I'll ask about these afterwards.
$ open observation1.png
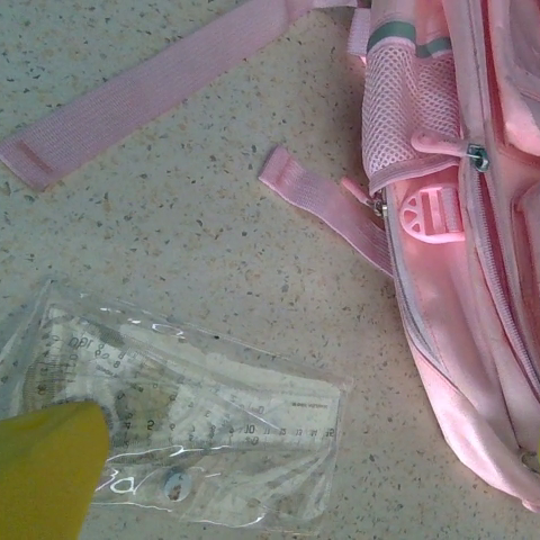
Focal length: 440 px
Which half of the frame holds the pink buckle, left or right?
right
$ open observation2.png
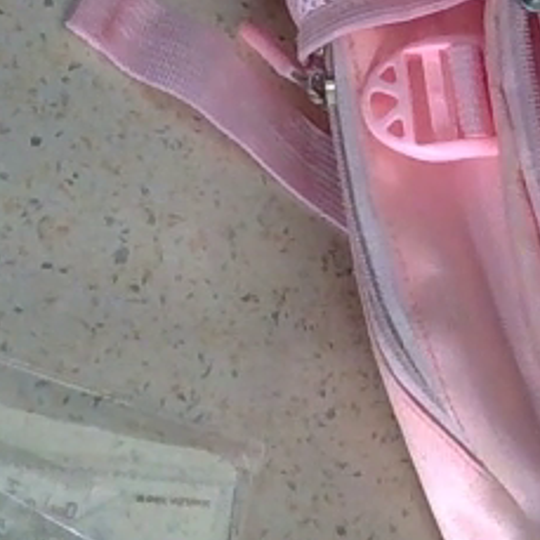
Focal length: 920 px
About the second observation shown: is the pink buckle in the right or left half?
right
